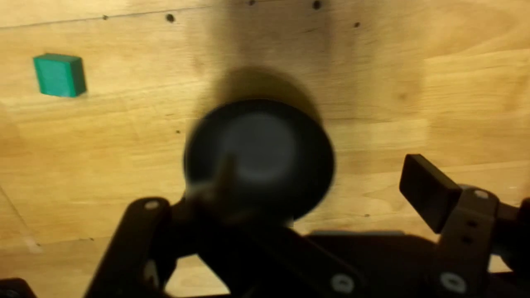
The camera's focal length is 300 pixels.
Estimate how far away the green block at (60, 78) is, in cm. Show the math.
Real span ≈ 4.6 cm
Endpoints: (56, 54), (63, 96)
Apparent span = sqrt((63 - 56)^2 + (96 - 54)^2) = 43 px
Depth = focal length * real span / apparent span = 300 * 4.6 / 43 = 32.1 cm
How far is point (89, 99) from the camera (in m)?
0.362
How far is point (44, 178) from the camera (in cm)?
40.6
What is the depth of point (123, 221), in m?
0.098
